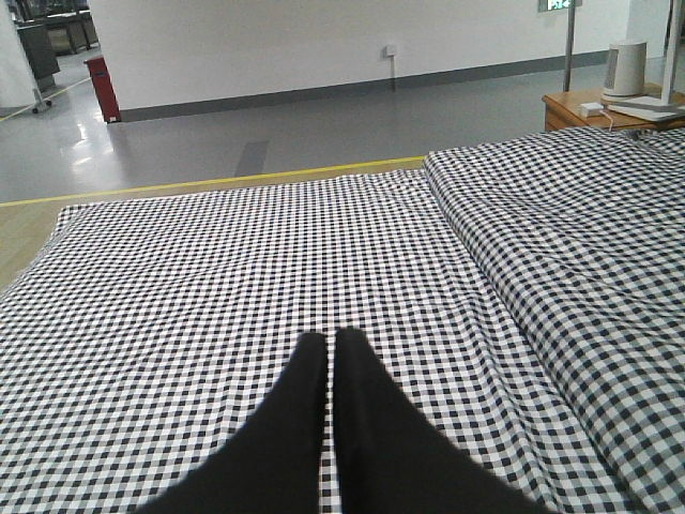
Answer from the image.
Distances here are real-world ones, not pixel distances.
line length the spot at column 430, row 247 to the spot at column 167, row 144 ... 324.7 cm.
the spot at column 128, row 57 camera depth ... 440.8 cm.
the spot at column 161, row 238 / the spot at column 128, row 57 distance ... 367.3 cm.
closest to lens, the spot at column 161, row 238 or the spot at column 17, row 399 ... The spot at column 17, row 399.
d_depth(the spot at column 430, row 247, the spot at column 29, row 376) ... 19.6 cm.
viewer distance to the spot at column 167, row 144 ... 391.3 cm.
